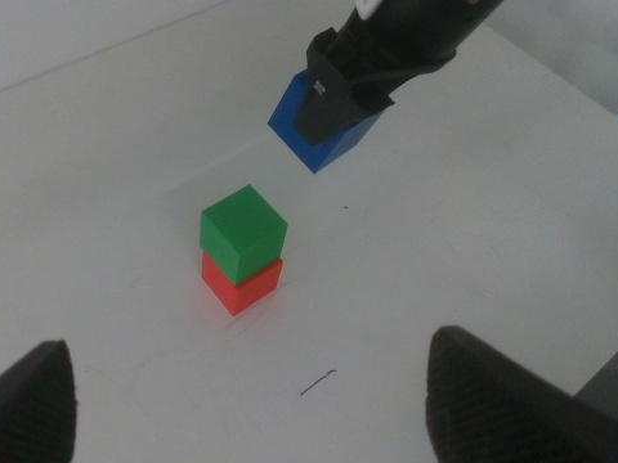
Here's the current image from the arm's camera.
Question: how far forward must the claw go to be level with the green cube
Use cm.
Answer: roughly 32.2 cm

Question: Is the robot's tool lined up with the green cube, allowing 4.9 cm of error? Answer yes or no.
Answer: no

